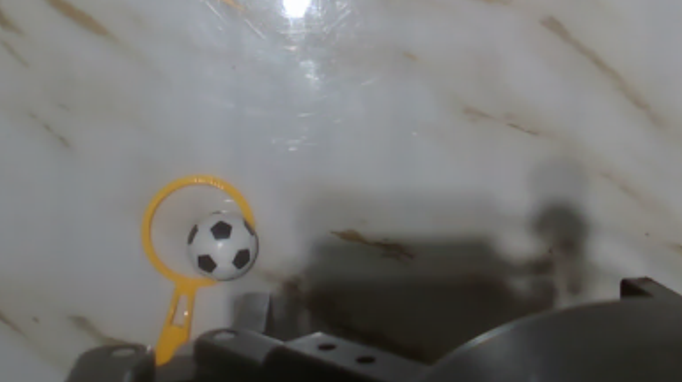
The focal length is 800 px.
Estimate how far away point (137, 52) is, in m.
0.426
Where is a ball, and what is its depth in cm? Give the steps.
Location: (222, 236)
Endpoints: (188, 246), (257, 246)
Apparent size = 257 - 188 = 69 px
Real size ≈ 3.5 cm
Distance from the camera = focal length · real size / apparent size = 800 · 3.5 / 69 = 40.6 cm
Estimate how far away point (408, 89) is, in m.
0.425
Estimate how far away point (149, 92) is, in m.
0.427
